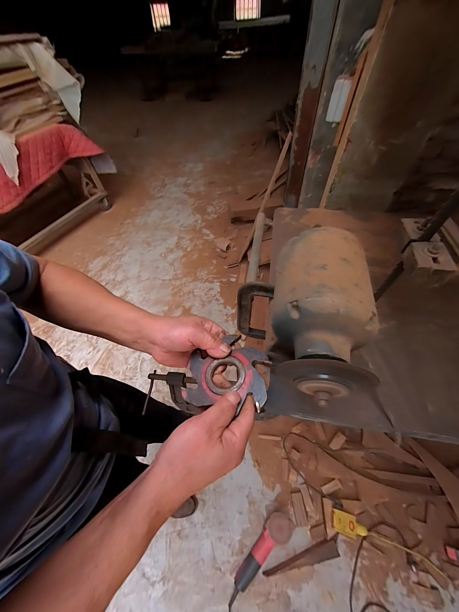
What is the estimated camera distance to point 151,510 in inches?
7.60

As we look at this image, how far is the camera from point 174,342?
0.941 feet

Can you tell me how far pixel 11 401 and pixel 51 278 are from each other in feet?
0.567

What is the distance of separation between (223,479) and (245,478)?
0.108 meters

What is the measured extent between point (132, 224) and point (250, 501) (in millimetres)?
2199

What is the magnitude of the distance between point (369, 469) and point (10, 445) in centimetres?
126.8

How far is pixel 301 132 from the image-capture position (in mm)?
1137

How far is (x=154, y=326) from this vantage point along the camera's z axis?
0.299 m

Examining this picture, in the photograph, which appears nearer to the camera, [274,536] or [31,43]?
[274,536]

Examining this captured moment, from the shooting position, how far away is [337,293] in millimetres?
262

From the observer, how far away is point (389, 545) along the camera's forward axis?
84.8 cm

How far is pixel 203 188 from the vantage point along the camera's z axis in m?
2.372

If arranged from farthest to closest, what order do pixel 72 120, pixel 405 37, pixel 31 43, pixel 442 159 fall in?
pixel 72 120 > pixel 31 43 > pixel 442 159 > pixel 405 37

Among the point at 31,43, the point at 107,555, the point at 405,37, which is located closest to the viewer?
the point at 107,555

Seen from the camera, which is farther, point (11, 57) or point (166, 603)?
point (11, 57)

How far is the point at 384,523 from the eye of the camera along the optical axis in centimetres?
89.3

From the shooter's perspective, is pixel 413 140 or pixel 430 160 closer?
pixel 413 140

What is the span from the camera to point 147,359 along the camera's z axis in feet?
4.533

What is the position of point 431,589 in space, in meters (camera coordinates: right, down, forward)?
(0.719, 1.007, 0.779)

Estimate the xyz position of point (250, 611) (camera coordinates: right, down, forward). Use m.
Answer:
(0.075, 1.095, 0.786)

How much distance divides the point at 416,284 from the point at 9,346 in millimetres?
526

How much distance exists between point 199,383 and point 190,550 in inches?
42.98

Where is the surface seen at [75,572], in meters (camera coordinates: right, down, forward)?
(-0.129, 0.225, 0.184)
